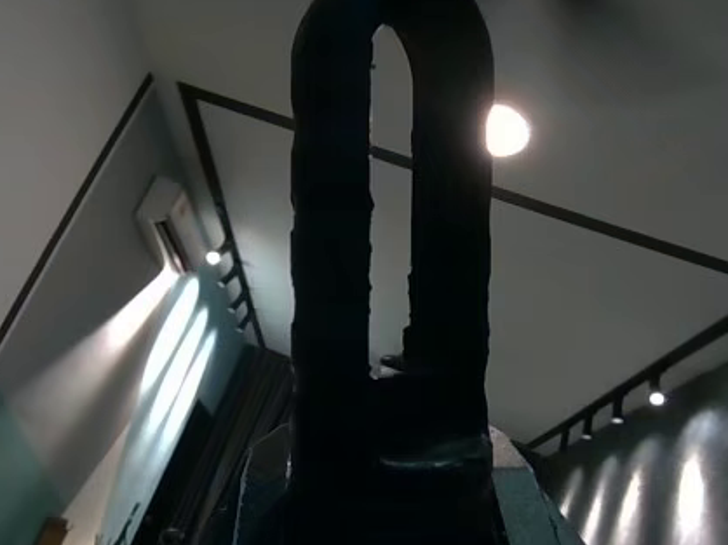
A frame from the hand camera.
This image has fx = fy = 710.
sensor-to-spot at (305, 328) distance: 7 cm
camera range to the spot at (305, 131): 7 cm
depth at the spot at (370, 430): 7 cm
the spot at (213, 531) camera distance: 8 cm
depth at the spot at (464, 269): 8 cm
